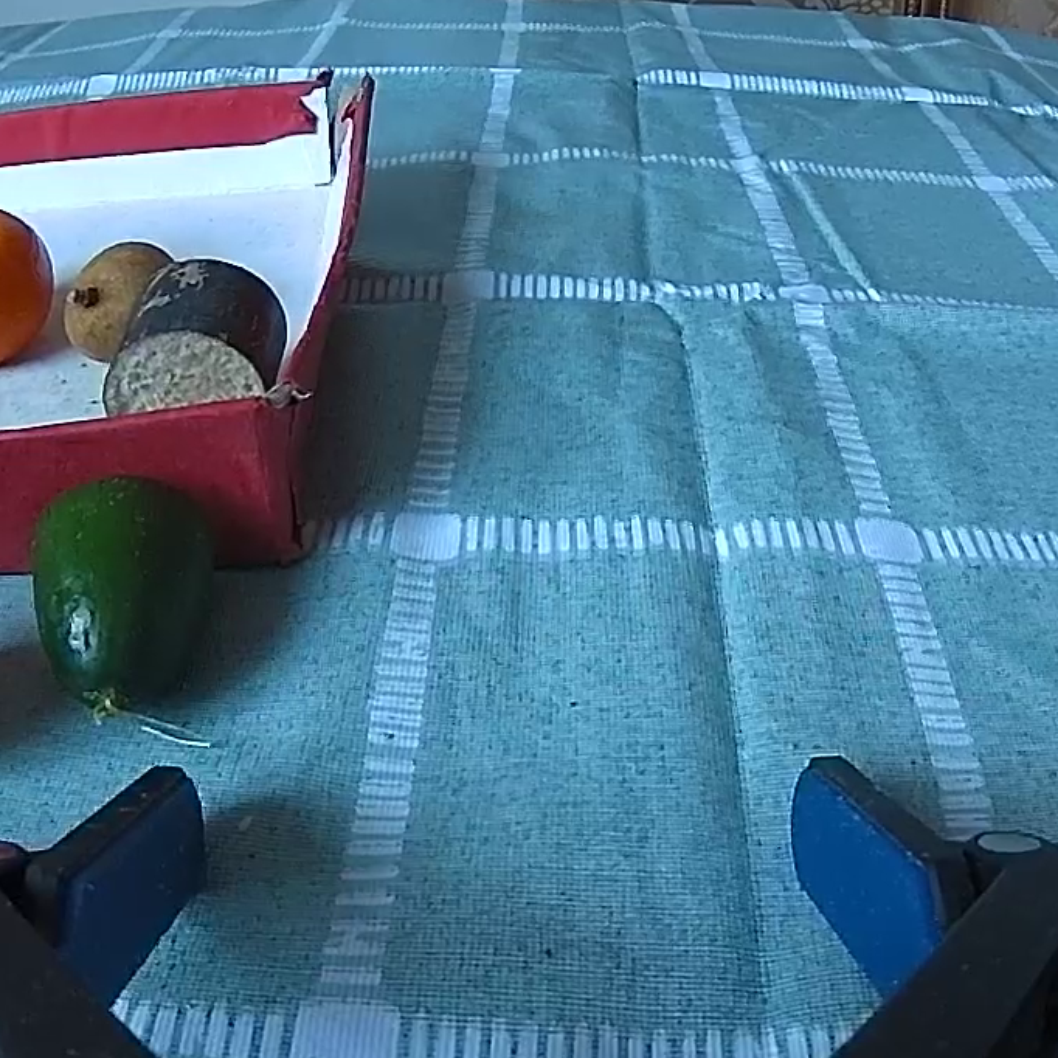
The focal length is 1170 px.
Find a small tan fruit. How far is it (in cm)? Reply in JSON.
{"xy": [84, 301], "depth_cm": 25.5}
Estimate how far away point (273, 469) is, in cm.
20.0
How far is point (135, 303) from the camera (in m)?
0.234
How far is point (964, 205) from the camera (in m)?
0.362
